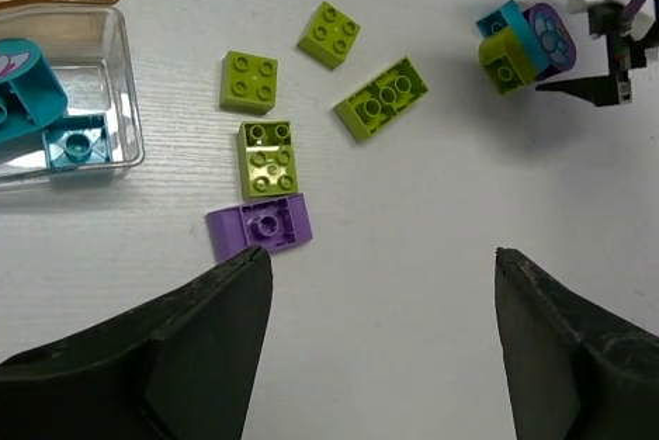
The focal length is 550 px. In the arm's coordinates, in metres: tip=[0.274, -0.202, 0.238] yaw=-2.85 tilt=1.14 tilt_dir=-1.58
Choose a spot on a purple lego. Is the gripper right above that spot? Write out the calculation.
Purple lego: at (276, 224)
Going straight down, the gripper lands at: (199, 276)
Offset right in the picture ~ 0.041 m
Offset up in the picture ~ 0.033 m
Picture right, in the arm's axes = (cos(yaw), sin(yaw)) = (cos(-2.85), sin(-2.85)) = (-0.958, -0.287)
Picture up, in the arm's axes = (-sin(yaw), cos(yaw)) = (0.287, -0.958)
Move = offset right * picture right + offset up * picture up = 0.041 * (-0.958, -0.287) + 0.033 * (0.287, -0.958) = (-0.030, -0.043) m
New position = tip + move = (0.274, -0.202) + (-0.030, -0.043) = (0.244, -0.245) m
Distance to move = sqrt((-0.030)**2 + (-0.043)**2) = 0.052 m
Lined up (within 0.02 m)? 0.052 >= 0.02, so no
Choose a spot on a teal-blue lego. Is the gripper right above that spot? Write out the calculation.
Teal-blue lego: at (13, 94)
Going straight down, the gripper lands at: (199, 276)
Offset right in the picture ~ -0.102 m
Offset up in the picture ~ 0.085 m
Picture right, in the arm's axes = (cos(yaw), sin(yaw)) = (cos(-2.85), sin(-2.85)) = (-0.958, -0.287)
Picture up, in the arm's axes = (-sin(yaw), cos(yaw)) = (0.287, -0.958)
Move = offset right * picture right + offset up * picture up = -0.102 * (-0.958, -0.287) + 0.085 * (0.287, -0.958) = (0.122, -0.052) m
New position = tip + move = (0.274, -0.202) + (0.122, -0.052) = (0.396, -0.254) m
Distance to move = sqrt(0.122**2 + (-0.052)**2) = 0.133 m
Lined up (within 0.02 m)? 0.133 >= 0.02, so no
